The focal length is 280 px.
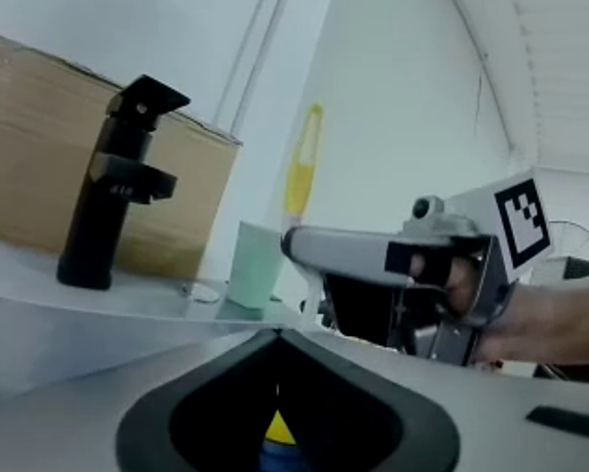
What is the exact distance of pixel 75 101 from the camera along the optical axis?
0.227 m

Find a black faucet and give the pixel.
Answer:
(110, 196)

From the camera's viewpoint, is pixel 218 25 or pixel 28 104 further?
pixel 218 25

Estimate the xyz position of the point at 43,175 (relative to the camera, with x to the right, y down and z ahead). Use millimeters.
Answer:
(-266, -55, 228)

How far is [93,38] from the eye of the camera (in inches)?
9.53

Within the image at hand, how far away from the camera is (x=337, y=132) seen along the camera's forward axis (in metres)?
0.854

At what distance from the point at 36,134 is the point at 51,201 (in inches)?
2.93

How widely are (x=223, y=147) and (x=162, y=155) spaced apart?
8.7 centimetres

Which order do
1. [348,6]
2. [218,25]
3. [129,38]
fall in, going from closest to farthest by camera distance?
1. [129,38]
2. [218,25]
3. [348,6]

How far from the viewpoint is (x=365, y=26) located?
0.787 meters

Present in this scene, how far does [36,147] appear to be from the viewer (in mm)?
217

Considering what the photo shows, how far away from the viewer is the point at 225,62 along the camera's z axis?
36.1 centimetres

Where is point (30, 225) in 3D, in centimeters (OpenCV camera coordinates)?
(-28.2, 0.0, 23.2)

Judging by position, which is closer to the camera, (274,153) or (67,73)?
(67,73)

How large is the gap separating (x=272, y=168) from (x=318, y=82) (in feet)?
1.495

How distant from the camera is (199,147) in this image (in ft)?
1.123

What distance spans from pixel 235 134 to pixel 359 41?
2.340 feet

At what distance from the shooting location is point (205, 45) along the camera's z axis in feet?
1.098
